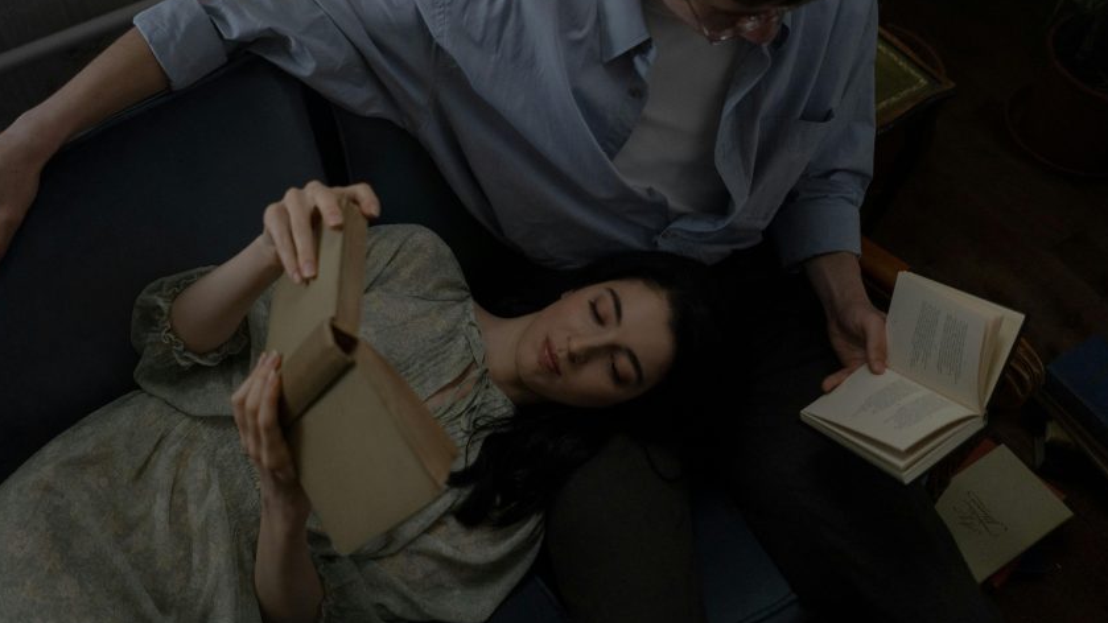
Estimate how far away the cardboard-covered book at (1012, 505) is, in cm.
165.5
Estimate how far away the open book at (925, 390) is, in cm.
117.8
